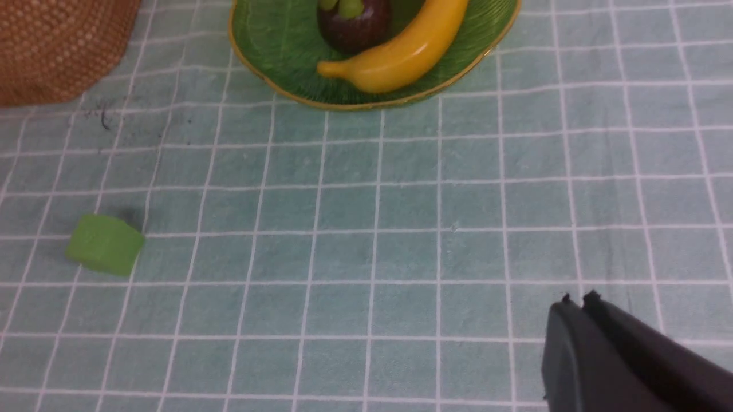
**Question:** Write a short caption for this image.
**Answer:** Gripper above a tiled tabletop

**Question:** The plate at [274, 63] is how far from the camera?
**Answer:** 463mm, roughly.

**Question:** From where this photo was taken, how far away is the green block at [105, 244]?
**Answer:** I'd say 390mm.

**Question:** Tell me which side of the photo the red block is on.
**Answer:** The block is green, on the left.

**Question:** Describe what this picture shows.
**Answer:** A dark gripper reaches in over a tiled surface with pale grout lines, where a green block sits apart from a green plate holding a yellow object and a dark round fruit, with part of a brown woven item in the corner.

